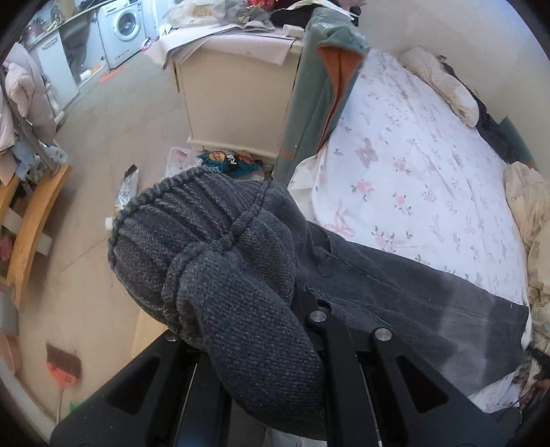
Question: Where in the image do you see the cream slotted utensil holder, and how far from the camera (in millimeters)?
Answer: I'd need a view that shows the cream slotted utensil holder, and this one doesn't.

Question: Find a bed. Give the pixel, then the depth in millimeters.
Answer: (412, 165), 398 millimeters

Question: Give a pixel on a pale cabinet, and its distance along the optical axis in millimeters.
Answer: (233, 100), 540 millimeters

